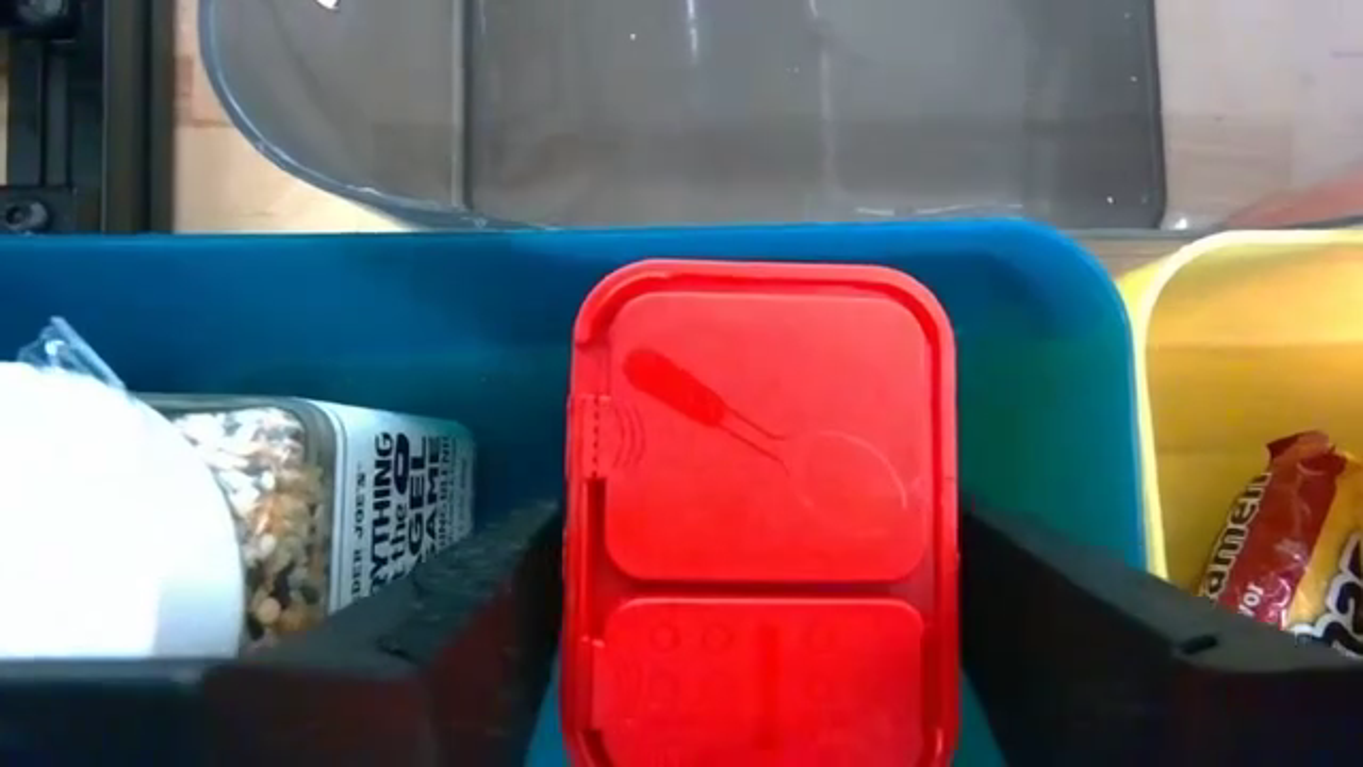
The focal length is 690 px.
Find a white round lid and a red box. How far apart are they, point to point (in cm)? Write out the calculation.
White round lid: pixel (120, 555), depth ≈ 5.7 cm
Red box: pixel (759, 567), depth ≈ 8.4 cm
Difference across the image ≈ 5.6 cm
Depth difference = 8.4 - 5.7 = 2.7 cm
Straight-line distance = sqrt(difference across the image^2 + depth difference^2) = sqrt(5.6^2 + 2.7^2) = 6.2 cm
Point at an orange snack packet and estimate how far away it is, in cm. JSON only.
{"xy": [1285, 567], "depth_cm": 13.6}
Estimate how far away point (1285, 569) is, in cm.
13.6
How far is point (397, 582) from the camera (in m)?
0.070
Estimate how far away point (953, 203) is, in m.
0.172
